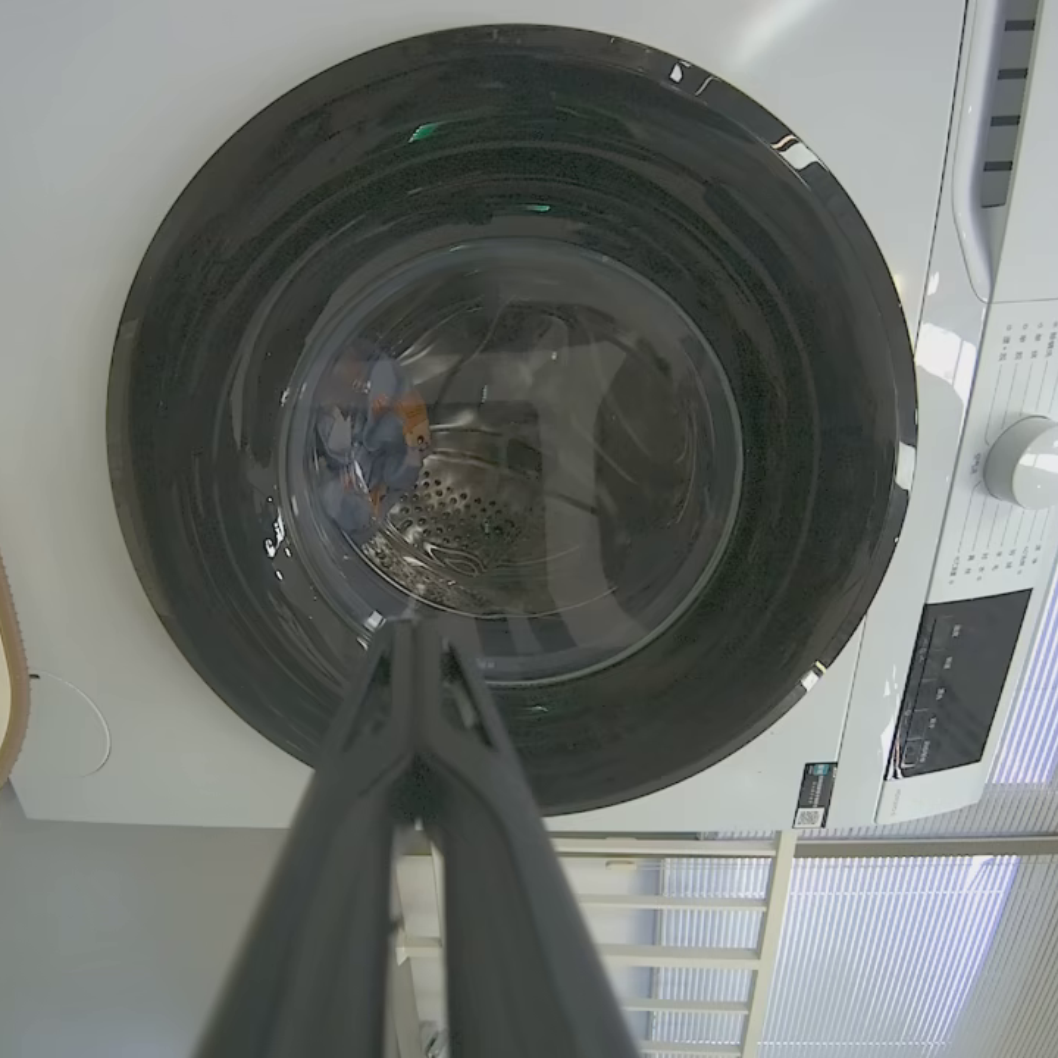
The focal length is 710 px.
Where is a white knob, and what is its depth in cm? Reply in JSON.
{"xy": [1026, 463], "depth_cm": 39.2}
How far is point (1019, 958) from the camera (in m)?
1.510
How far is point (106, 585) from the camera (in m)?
0.479
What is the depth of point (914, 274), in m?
0.349
